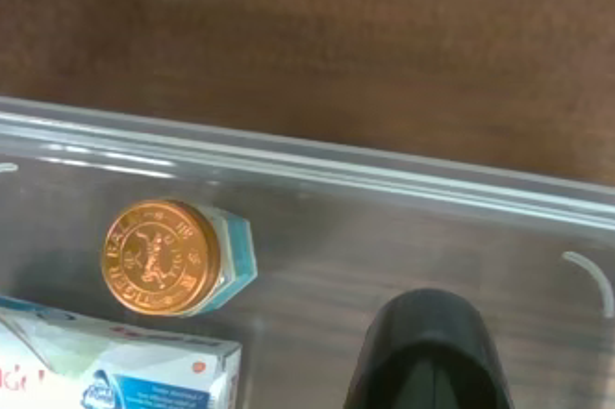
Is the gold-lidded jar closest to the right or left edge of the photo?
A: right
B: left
B
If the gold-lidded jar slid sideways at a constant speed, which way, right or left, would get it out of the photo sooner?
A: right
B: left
B
